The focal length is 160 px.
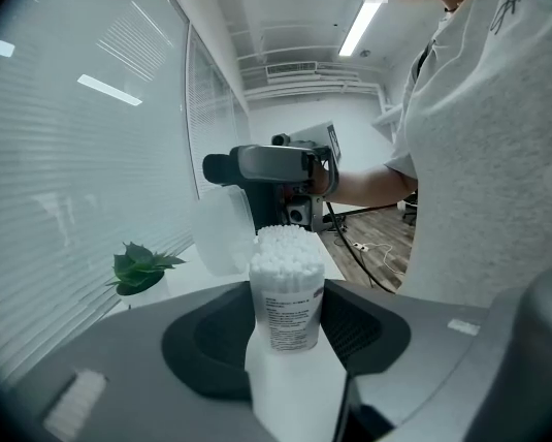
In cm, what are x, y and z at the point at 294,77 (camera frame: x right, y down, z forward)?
(27.9, -241.2, 200.3)

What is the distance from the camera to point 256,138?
109.81 inches

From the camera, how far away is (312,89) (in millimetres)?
2234

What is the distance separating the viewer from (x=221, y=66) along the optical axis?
1147 mm

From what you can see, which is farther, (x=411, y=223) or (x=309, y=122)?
(x=309, y=122)

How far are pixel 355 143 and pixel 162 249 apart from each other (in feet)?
11.625

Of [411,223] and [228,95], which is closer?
[228,95]

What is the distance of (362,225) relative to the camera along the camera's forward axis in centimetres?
247.5

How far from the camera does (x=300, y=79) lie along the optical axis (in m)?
2.021

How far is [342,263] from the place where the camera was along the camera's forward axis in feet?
5.465

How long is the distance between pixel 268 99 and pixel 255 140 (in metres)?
0.947

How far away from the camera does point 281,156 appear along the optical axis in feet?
0.408

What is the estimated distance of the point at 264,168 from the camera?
11.7 cm

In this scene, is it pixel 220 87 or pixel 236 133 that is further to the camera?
pixel 236 133

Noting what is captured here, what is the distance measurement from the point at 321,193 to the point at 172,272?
537 millimetres

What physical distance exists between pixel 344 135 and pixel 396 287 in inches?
115.02

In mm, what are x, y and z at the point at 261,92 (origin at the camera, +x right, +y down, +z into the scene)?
(-300, -2312, 2285)
